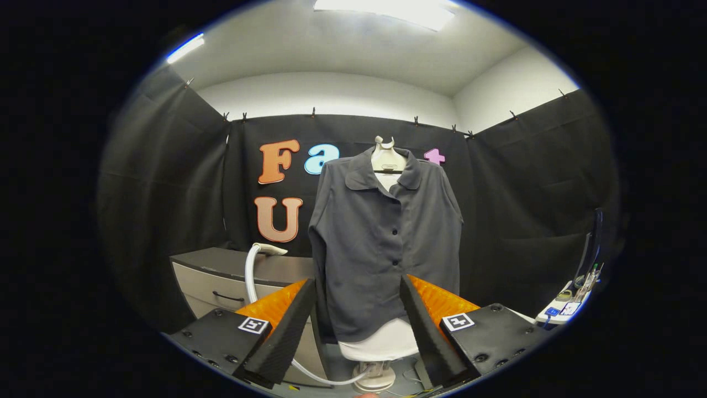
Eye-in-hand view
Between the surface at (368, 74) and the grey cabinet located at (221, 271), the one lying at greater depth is the surface at (368, 74).
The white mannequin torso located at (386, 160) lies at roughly 565 millimetres from the camera.
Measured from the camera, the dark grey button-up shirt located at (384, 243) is 489 millimetres away.
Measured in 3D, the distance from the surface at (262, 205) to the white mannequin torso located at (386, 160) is 846 millimetres.
